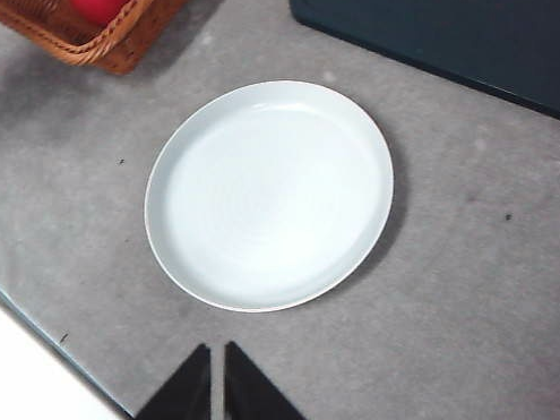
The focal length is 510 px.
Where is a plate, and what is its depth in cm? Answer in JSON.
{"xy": [269, 188], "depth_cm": 38.8}
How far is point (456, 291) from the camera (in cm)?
32.2
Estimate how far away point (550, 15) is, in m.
0.361
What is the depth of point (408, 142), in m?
0.368
